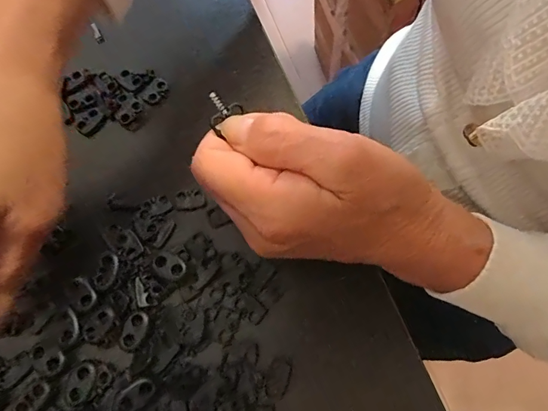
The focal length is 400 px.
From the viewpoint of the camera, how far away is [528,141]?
17.3 centimetres

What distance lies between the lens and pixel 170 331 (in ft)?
0.71

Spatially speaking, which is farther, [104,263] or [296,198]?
[104,263]

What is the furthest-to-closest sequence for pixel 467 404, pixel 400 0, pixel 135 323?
1. pixel 467 404
2. pixel 400 0
3. pixel 135 323

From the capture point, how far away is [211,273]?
226mm

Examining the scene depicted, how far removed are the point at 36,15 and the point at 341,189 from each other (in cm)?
13.5

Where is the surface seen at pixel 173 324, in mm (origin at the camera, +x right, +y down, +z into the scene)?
(-53, 63, 218)

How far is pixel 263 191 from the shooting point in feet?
0.53

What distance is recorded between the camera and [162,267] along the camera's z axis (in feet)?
0.72

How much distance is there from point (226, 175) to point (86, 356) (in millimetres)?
130

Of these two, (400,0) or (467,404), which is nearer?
(400,0)

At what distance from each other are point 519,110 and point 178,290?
7.59 inches

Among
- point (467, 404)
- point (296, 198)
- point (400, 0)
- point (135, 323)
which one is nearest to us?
point (296, 198)

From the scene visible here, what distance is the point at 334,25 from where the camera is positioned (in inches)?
35.96

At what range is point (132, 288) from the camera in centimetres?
22.3

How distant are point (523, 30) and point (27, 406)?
29.8 cm

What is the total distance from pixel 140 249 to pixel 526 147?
205 millimetres

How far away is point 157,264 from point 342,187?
4.53 inches

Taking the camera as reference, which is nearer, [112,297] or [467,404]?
[112,297]

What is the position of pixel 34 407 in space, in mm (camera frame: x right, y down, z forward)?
(-120, 102, 211)

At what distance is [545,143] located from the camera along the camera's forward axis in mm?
168

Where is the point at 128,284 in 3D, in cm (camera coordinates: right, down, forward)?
(-7.9, 4.3, 22.4)

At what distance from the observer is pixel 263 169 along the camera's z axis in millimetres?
163
